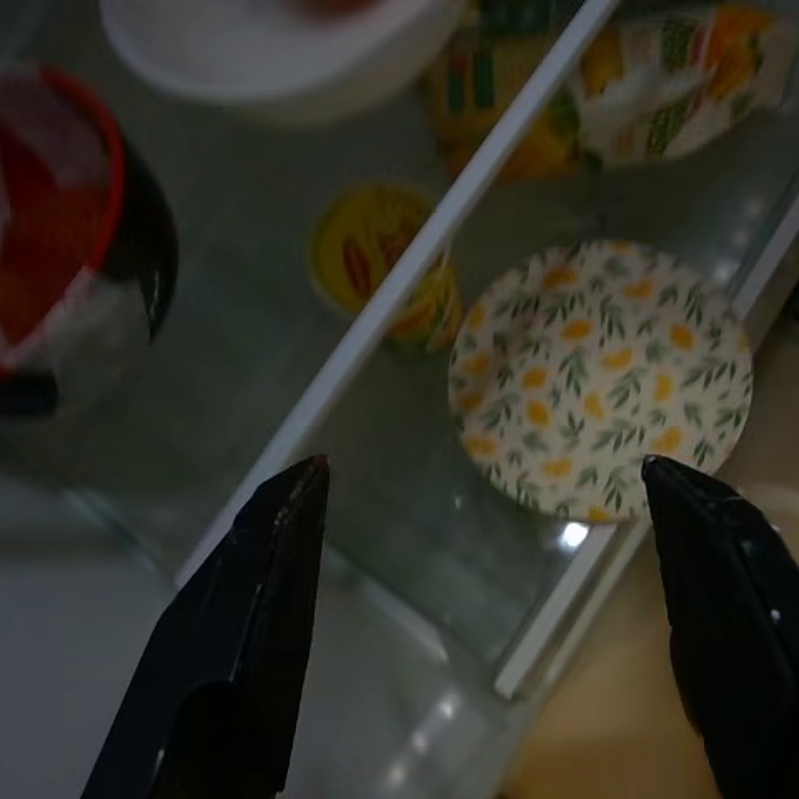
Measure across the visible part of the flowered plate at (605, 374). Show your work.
Physical span ≈ 12.4 cm
Edge pixels: (468, 455), (728, 302)
Apparent span = √((728 − 468)² + (455 − 302)²) = 302 px
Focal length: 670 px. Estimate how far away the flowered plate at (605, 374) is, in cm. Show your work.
Distance = focal length × physical span ÷ apparent span = 670 × 12.4 ÷ 302 = 27.5 cm
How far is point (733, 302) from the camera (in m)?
0.297
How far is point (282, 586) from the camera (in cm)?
7.9
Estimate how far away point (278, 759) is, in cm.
7.8
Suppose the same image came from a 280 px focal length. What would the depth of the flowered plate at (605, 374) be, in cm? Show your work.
Distance = focal length × physical span ÷ apparent span = 280 × 12.4 ÷ 302 = 11.5 cm
